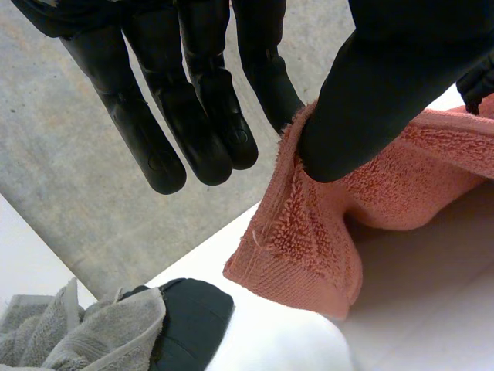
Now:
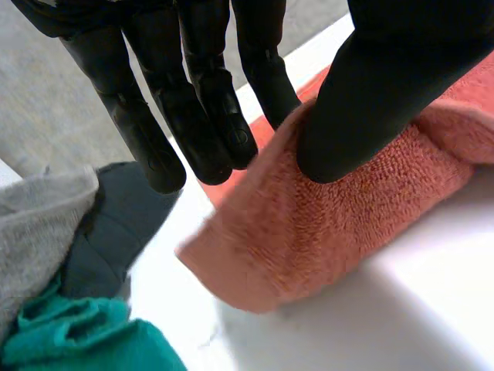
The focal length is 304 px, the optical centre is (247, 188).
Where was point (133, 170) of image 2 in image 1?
[189, 287]
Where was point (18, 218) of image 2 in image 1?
[111, 357]
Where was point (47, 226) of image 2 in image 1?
[131, 361]
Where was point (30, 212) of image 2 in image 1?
[120, 350]
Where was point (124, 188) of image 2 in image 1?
[185, 308]
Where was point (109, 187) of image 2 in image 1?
[172, 307]
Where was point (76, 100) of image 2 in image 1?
[129, 207]
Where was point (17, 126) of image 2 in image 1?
[78, 231]
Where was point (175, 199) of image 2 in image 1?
[229, 316]
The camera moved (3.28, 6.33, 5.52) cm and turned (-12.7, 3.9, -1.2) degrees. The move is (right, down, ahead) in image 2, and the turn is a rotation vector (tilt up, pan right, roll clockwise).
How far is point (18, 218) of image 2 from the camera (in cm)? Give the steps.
Match in image 1: (111, 357)
Lens distortion: small
Corrected for the turn = (111, 357) rotated by (12.7, -3.9, 1.2) degrees = (96, 278)
Parallax in x = 96 - 18 = 78 px
Pixels from centre = 96 - 247 = -151 px
Depth = (focal length * move right - pixels from centre * move ahead) / parallax = (304 * 3.28 - (-151) * 5.52) / 78 = (997.12 - (-833.52)) / 78 = 1830.64 / 78 = 23.5 cm
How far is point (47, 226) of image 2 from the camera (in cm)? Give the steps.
Match in image 1: (131, 361)
Lens distortion: small
Corrected for the turn = (131, 361) rotated by (12.7, -3.9, 1.2) degrees = (116, 282)
Parallax in x = 116 - 47 = 69 px
Pixels from centre = 116 - 247 = -131 px
Depth = (focal length * move right - pixels from centre * move ahead) / parallax = (304 * 3.28 - (-131) * 5.52) / 69 = (997.12 - (-723.12)) / 69 = 1720.24 / 69 = 24.9 cm
